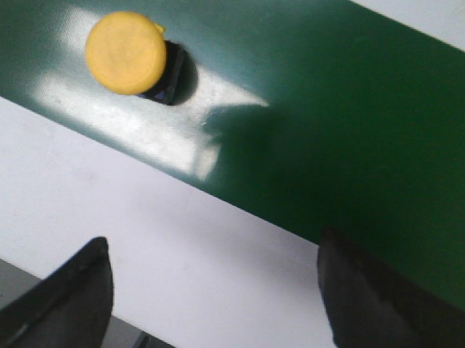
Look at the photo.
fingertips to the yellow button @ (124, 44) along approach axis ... 79 millimetres.
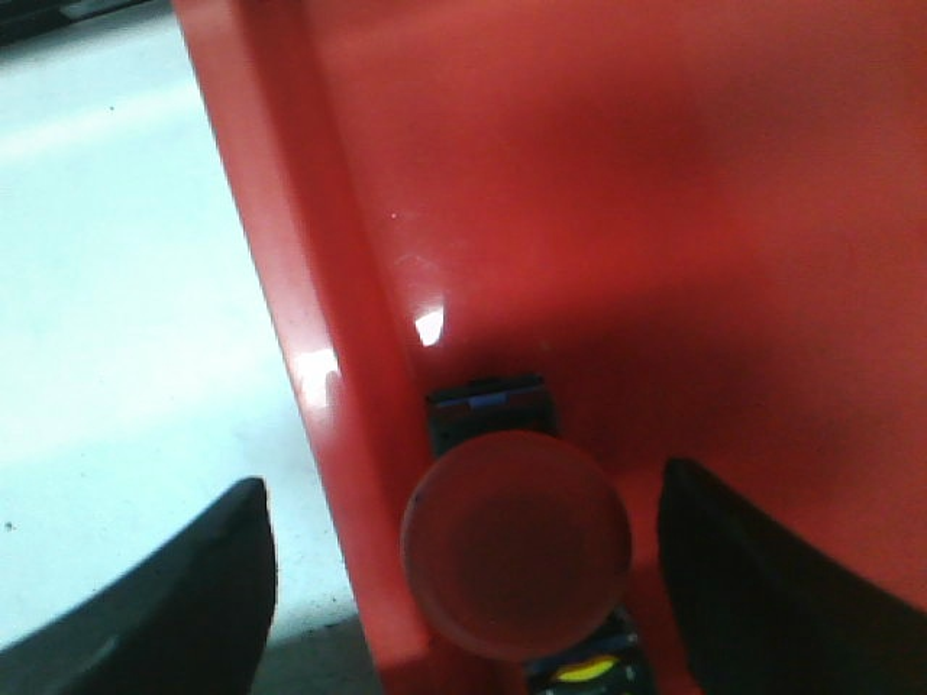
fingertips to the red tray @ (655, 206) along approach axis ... 88 millimetres.
